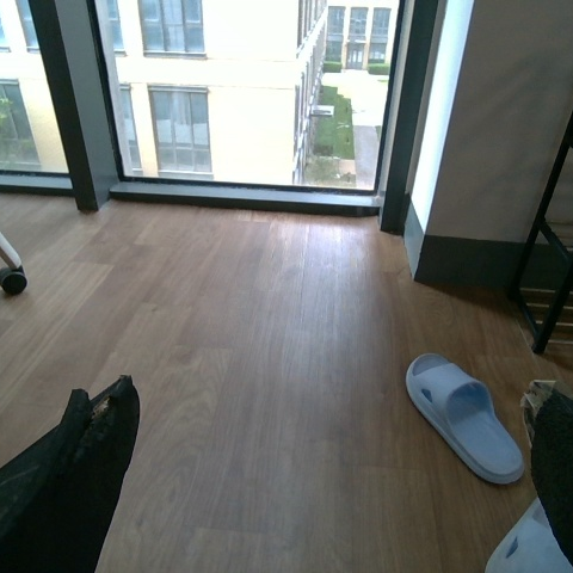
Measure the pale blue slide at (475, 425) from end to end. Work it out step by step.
Physical span ≈ 23.6 cm
Endpoints: (417, 359), (519, 476)
Span in the image = √((519 − 417)² + (476 − 359)²) = 155 px
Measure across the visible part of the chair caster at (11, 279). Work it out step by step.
Physical span ≈ 6.3 cm
Endpoints: (7, 267), (17, 294)
Span in the image = √((17 − 7)² + (294 − 267)²) = 29 px
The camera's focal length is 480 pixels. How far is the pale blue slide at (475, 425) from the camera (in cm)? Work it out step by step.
Distance = focal length × physical span ÷ span in the image = 480 × 23.6 ÷ 155 = 73.1 cm
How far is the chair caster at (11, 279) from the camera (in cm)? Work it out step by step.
Distance = focal length × physical span ÷ span in the image = 480 × 6.3 ÷ 29 = 104.3 cm
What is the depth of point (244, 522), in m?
0.634
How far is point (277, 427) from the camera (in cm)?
75.6
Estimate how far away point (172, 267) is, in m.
1.180
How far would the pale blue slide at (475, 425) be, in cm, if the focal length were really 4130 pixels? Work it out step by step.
Distance = focal length × physical span ÷ span in the image = 4130 × 23.6 ÷ 155 = 628.8 cm
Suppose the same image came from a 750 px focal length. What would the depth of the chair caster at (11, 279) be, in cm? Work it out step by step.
Distance = focal length × physical span ÷ span in the image = 750 × 6.3 ÷ 29 = 162.9 cm
